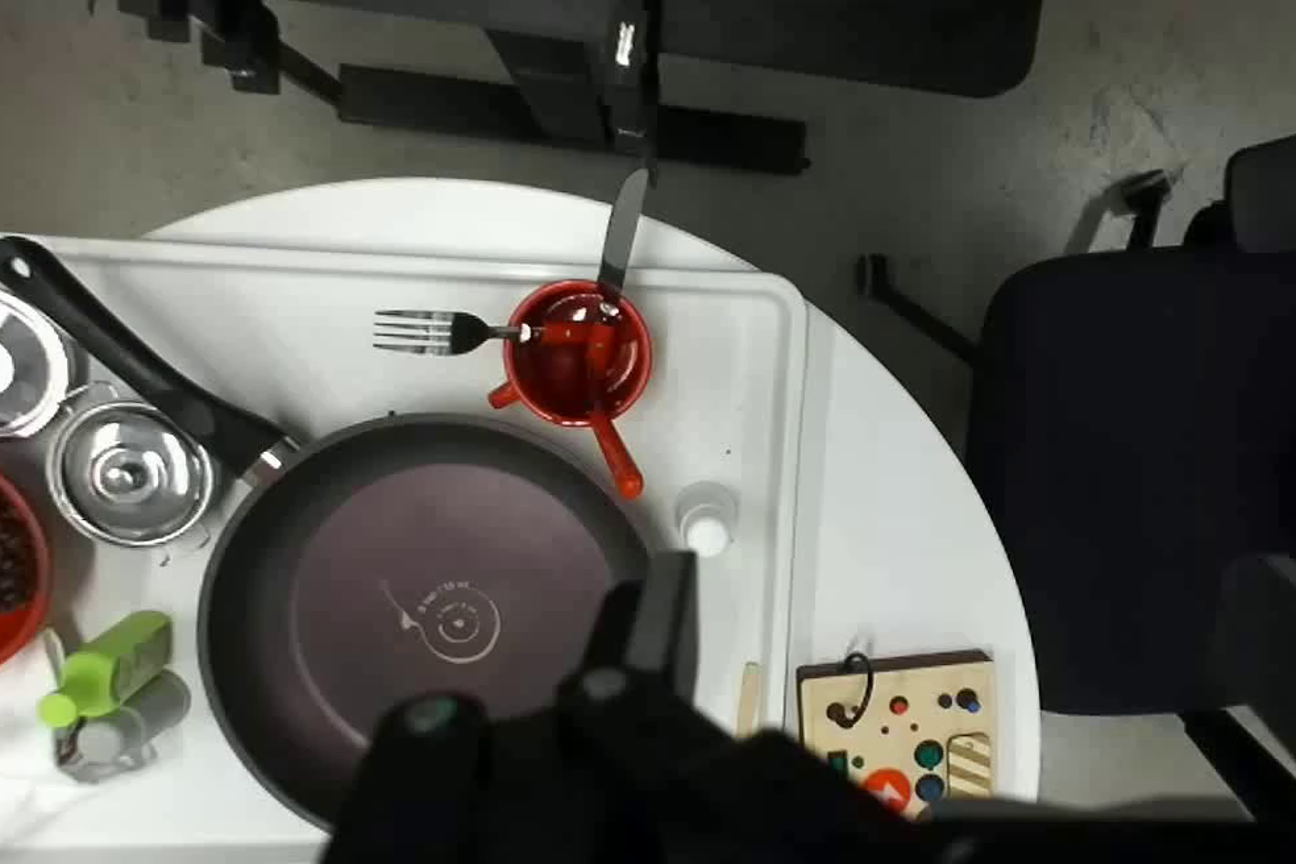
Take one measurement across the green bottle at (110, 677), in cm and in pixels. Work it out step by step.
Real size ≈ 4.1 cm
Edge pixels: (88, 644), (125, 699)
Size in the image = √((125 − 88)² + (699 − 644)²) = 66 px
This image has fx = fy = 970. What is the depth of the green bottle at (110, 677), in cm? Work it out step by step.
Depth = focal length × real size ÷ size in the image = 970 × 4.1 ÷ 66 = 60.3 cm
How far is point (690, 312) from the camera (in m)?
0.676
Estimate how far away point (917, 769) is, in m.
0.716
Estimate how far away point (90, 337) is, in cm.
57.1
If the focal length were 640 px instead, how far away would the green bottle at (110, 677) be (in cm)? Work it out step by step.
Depth = focal length × real size ÷ size in the image = 640 × 4.1 ÷ 66 = 39.8 cm
